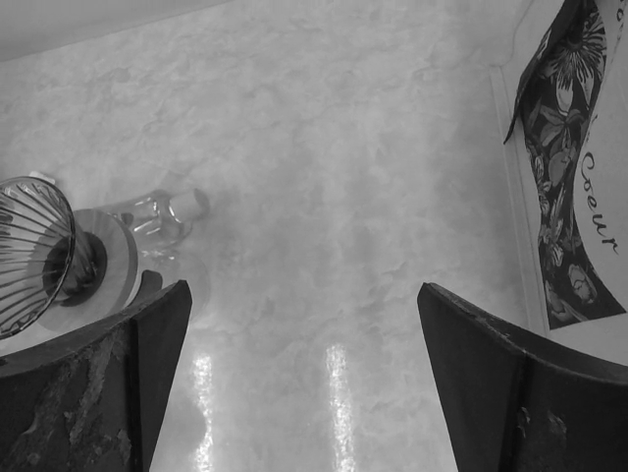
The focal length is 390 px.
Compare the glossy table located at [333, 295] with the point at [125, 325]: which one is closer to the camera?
point at [125, 325]
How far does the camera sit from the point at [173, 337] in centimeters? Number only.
13.1
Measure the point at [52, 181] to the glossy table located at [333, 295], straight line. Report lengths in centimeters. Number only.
42.0
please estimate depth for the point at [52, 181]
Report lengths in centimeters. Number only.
51.9
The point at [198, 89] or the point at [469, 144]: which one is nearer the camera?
point at [469, 144]
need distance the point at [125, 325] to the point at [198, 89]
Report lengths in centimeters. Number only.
47.3
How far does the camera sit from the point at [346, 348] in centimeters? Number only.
38.0
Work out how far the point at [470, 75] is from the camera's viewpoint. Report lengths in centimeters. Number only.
42.1
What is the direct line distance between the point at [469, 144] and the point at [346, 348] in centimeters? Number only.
24.6
